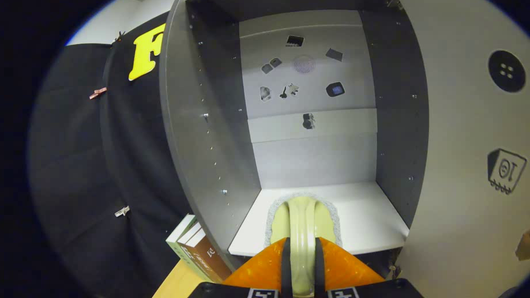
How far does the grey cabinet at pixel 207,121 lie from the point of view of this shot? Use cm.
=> 32 cm
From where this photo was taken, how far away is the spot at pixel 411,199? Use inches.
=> 10 in
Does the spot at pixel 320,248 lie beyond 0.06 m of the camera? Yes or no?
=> yes
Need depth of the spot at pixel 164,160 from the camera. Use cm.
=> 72 cm
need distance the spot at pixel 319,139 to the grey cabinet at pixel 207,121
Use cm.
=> 31 cm
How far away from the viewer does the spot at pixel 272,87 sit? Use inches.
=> 19 in
